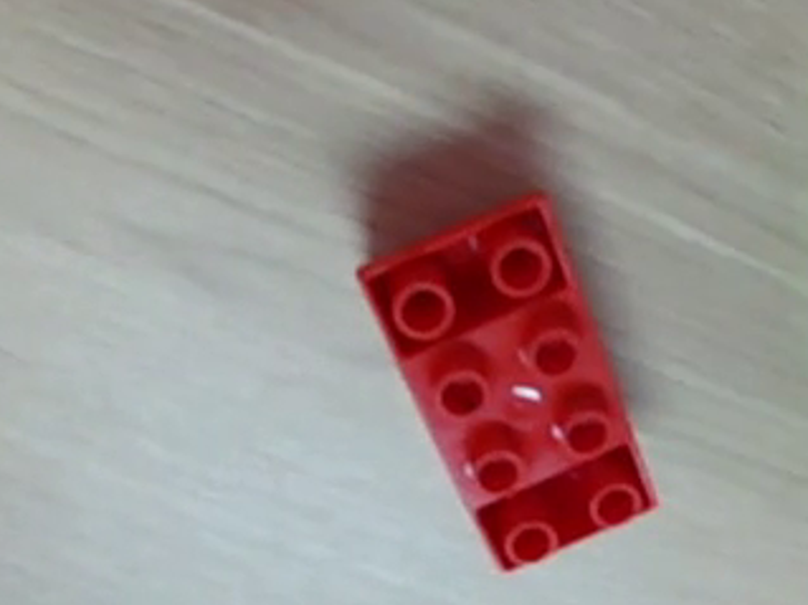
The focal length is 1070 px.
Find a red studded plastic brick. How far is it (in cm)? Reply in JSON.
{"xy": [482, 312], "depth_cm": 16.8}
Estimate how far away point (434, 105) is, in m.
0.172
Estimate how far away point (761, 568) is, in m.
0.226
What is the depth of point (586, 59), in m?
0.176
